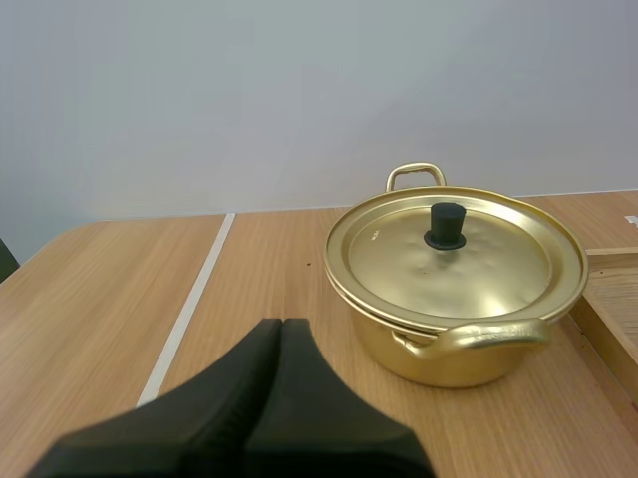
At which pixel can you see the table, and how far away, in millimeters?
(99,290), 375 millimeters

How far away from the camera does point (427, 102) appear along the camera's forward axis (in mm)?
407

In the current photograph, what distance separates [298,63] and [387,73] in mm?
90

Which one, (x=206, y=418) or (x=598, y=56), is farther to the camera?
(x=598, y=56)

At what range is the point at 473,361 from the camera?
22.3 cm

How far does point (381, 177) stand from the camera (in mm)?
460

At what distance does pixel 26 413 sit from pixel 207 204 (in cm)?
28.3

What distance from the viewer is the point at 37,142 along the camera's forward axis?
0.446 meters

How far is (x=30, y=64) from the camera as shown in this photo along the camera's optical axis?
396 mm

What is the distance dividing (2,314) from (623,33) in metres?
0.640

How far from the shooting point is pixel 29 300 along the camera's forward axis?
372 millimetres

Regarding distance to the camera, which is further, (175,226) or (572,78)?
(175,226)

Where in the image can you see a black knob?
(446, 225)

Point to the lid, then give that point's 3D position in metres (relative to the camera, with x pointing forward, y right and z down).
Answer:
[487,270], at (0.238, 0.099, 0.020)

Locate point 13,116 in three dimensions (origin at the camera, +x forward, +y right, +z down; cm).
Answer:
(42.7, -34.8, -13.6)

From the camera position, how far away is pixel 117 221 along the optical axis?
1.648ft

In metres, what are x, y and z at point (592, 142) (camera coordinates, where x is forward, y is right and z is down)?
(0.428, 0.297, -0.106)

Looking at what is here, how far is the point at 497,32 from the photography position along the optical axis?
36.6 cm

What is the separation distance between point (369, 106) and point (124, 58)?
256 millimetres

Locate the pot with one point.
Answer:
(450, 360)

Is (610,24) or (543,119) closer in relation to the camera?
(610,24)
